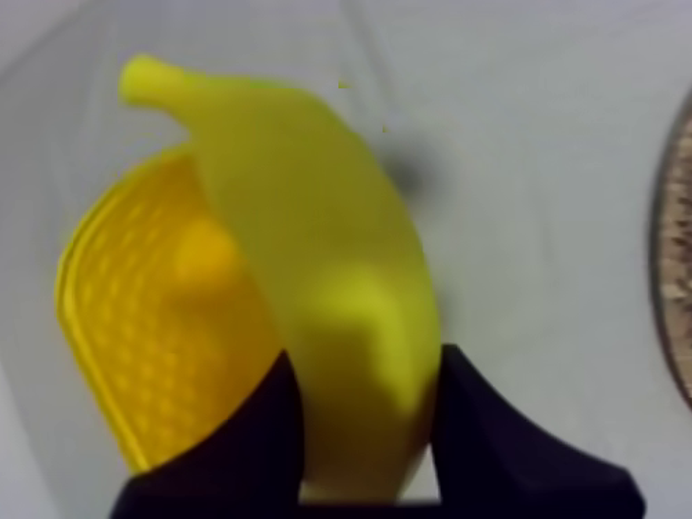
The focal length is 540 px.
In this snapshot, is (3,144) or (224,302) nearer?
(224,302)

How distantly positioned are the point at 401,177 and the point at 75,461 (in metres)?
0.42

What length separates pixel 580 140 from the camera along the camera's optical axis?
0.33 m

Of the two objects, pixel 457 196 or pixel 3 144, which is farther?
pixel 3 144

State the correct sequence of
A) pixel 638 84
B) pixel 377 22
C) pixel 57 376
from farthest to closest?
pixel 57 376 > pixel 377 22 > pixel 638 84

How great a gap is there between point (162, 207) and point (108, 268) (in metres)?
0.06

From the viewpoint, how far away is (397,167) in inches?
14.38

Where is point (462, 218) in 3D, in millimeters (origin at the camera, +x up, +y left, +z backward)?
(28, -78, -354)

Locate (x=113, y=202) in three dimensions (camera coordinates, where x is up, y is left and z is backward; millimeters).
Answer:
(33, 134, -287)

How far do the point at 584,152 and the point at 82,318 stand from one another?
1.154 feet

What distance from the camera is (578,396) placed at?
335 millimetres

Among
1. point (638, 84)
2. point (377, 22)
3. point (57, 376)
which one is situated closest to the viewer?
point (638, 84)

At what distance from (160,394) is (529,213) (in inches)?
11.15

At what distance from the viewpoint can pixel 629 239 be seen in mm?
323

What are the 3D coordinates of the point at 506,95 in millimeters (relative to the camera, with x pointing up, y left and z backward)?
(112, -109, -342)

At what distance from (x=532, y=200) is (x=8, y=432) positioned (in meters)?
0.57

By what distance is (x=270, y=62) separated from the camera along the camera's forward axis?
390mm

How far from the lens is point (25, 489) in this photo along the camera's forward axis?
18.74 inches

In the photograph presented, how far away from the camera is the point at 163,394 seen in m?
0.35

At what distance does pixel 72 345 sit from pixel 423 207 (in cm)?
25.3

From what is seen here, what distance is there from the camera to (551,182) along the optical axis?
337 mm

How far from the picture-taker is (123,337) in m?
0.35

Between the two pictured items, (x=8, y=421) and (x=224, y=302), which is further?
(x=8, y=421)
